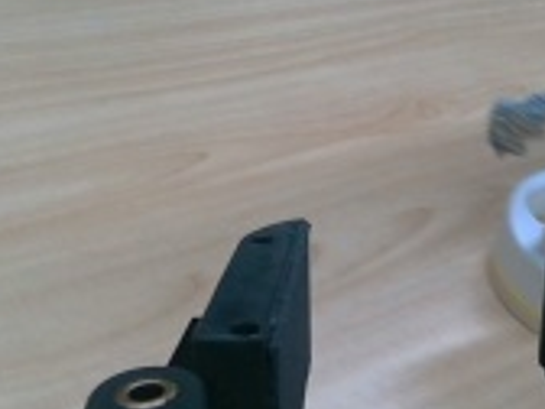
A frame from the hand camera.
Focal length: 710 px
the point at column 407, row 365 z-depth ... 21.3 cm
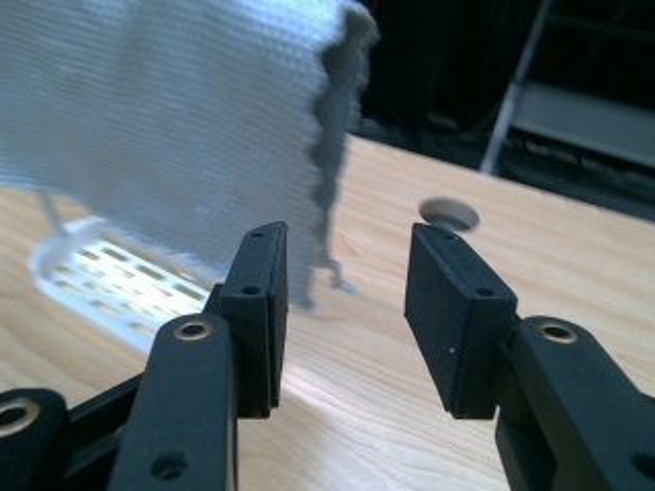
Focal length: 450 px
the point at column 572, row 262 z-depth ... 33.5 cm
